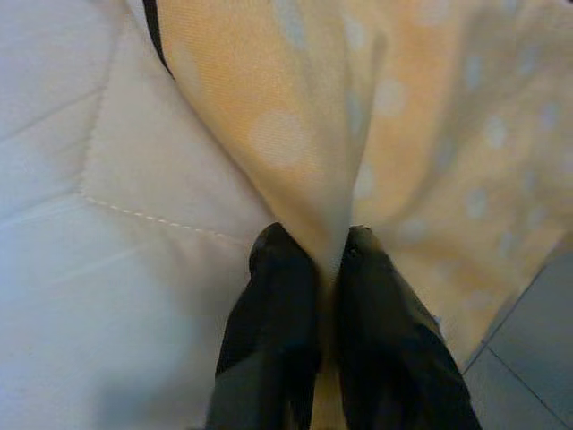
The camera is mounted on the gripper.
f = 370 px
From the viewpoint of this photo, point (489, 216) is 0.12 meters away.
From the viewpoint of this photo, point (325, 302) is 0.07 meters away.
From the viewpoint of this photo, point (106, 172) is 0.09 meters away.
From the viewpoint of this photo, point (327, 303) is 0.07 meters away.
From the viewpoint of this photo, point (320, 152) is 0.07 meters away.
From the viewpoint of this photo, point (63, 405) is 0.08 meters away.
